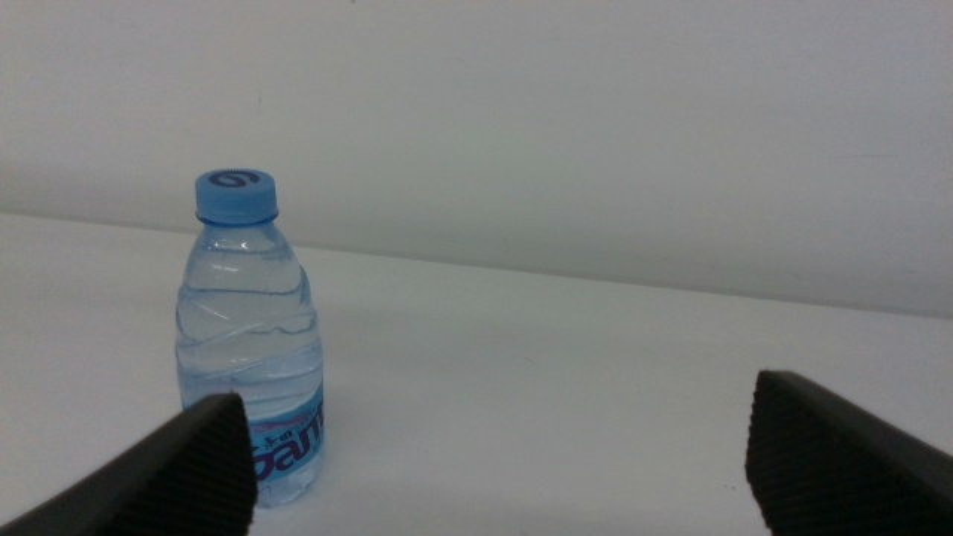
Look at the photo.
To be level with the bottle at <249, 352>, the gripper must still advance 6.3 inches.
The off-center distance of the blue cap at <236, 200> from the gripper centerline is 4.0 inches left.
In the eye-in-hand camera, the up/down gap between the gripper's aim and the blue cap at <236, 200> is 0.2 inches up.
